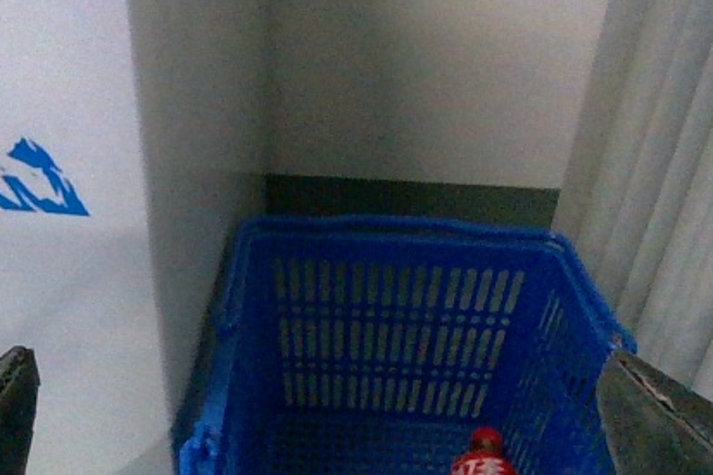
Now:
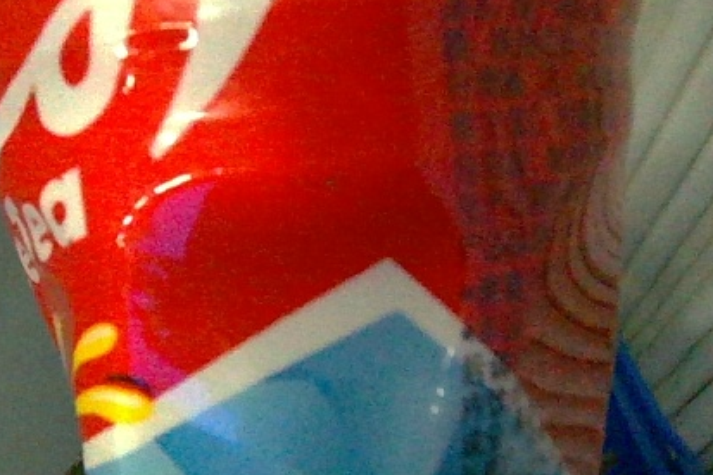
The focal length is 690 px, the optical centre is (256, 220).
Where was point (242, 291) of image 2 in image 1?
out of view
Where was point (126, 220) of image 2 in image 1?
out of view
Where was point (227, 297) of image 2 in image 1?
out of view
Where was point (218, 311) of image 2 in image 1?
out of view
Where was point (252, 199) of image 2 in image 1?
out of view
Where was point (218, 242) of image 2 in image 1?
out of view
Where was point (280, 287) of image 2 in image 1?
out of view
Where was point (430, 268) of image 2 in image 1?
out of view
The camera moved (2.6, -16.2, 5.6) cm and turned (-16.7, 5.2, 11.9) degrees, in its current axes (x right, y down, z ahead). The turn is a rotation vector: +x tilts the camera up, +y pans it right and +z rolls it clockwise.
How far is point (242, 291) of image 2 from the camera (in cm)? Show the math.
Match in image 1: out of view, so can't triangulate
Depth ≈ 6.2 cm
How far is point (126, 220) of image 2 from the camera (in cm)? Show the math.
Match in image 1: out of view, so can't triangulate
Depth ≈ 6.4 cm
